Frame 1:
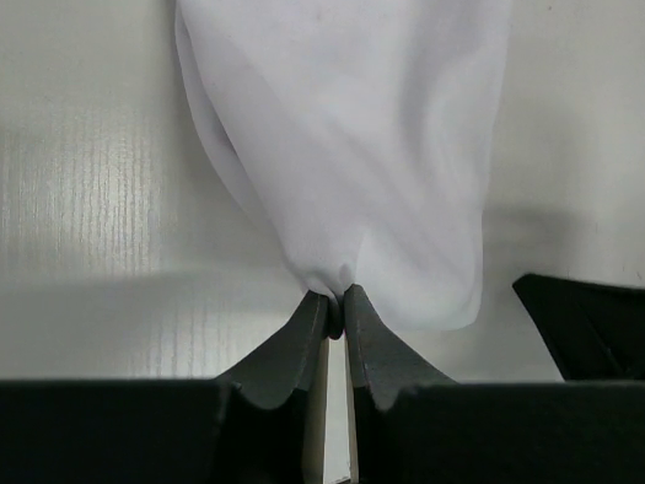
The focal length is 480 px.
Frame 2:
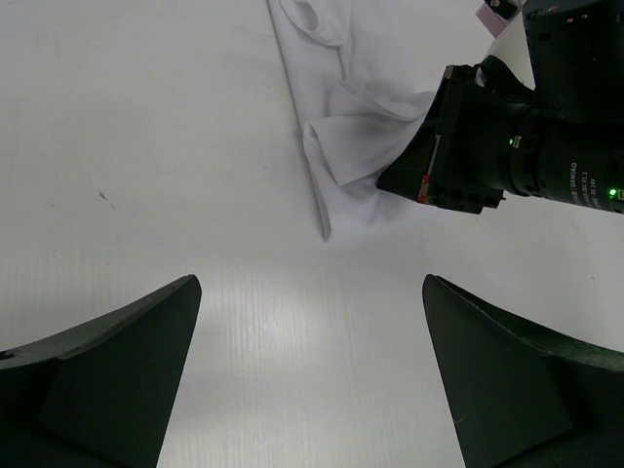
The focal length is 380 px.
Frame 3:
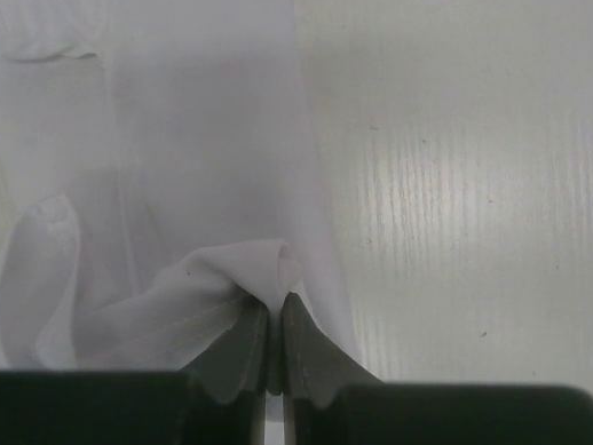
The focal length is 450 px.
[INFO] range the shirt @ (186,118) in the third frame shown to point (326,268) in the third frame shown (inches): 4.0
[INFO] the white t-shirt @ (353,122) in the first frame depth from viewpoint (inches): 7.1
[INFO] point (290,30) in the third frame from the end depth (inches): 6.6
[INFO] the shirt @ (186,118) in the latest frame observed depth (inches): 8.6
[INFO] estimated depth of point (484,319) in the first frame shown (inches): 10.9
